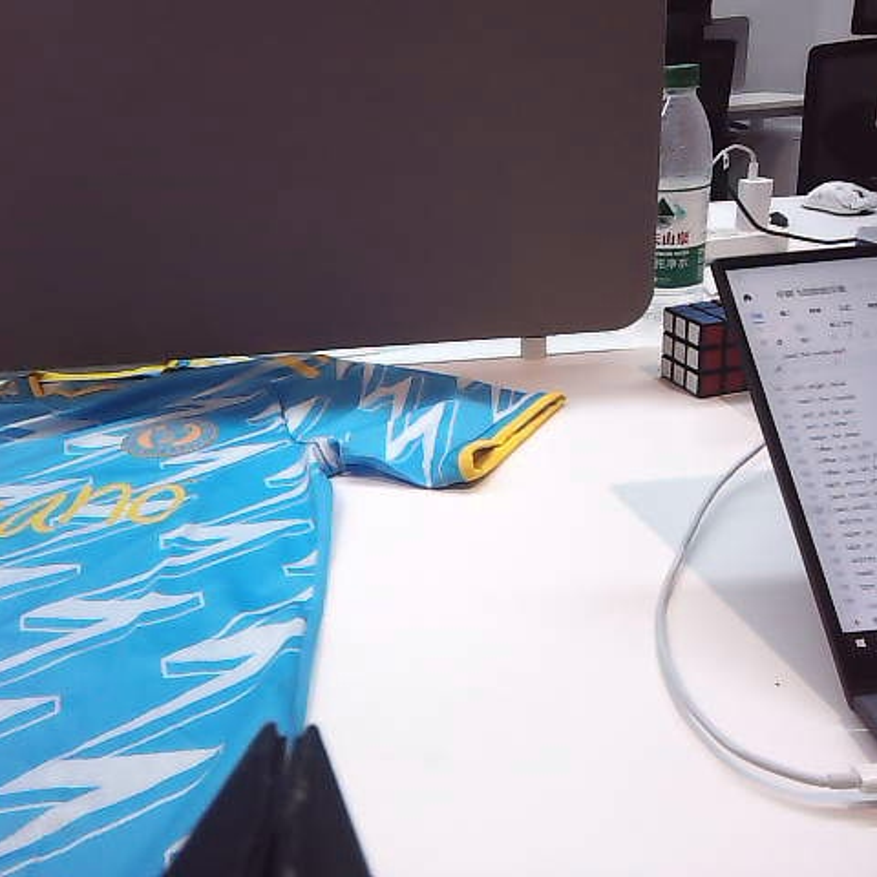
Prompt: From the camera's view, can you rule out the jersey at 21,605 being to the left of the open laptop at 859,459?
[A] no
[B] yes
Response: A

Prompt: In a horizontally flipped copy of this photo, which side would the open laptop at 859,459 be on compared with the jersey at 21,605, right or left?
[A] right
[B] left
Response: B

